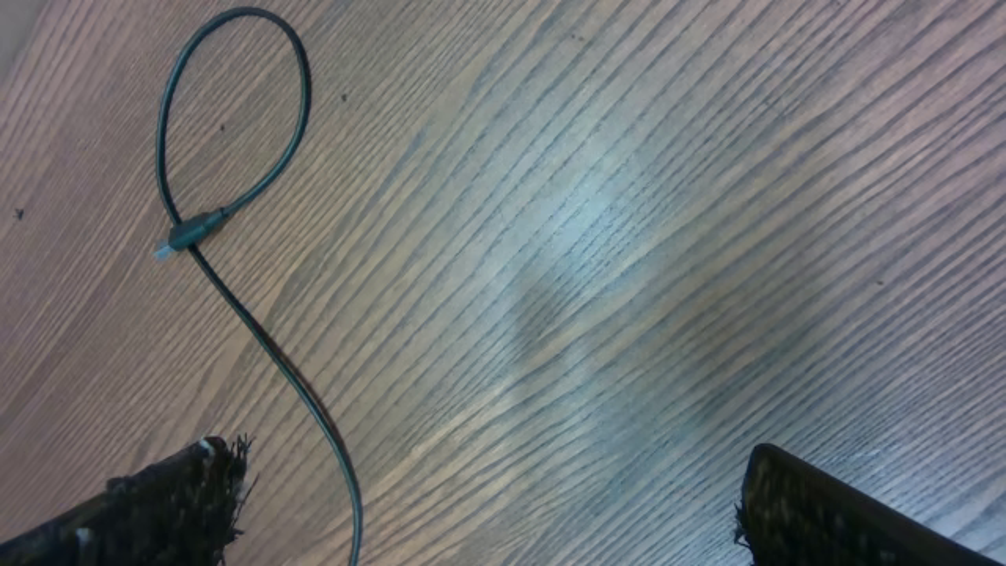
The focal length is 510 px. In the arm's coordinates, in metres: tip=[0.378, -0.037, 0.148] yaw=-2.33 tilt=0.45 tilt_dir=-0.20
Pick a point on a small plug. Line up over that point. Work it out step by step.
Small plug: pixel (190, 233)
Where the gripper would land: (580, 336)
Gap right in the picture ≈ -0.231 m
Gap up in the picture ≈ 0.049 m
Picture right, in the arm's axes = (cos(yaw), sin(yaw)) = (cos(-2.33), sin(-2.33)) = (-0.688, -0.725)
Picture up, in the arm's axes = (-sin(yaw), cos(yaw)) = (0.725, -0.688)
Move = gap right · picture right + gap up · picture up = -0.231 · (-0.688, -0.725) + 0.049 · (0.725, -0.688) = (0.194, 0.134) m
New position = tip + move = (0.378, -0.037) + (0.194, 0.134) = (0.572, 0.097) m
Length of the move = √(0.194² + 0.134²) = 0.236 m
Lined up before the move (within 0.02 m)? 0.236 ≥ 0.02, so no
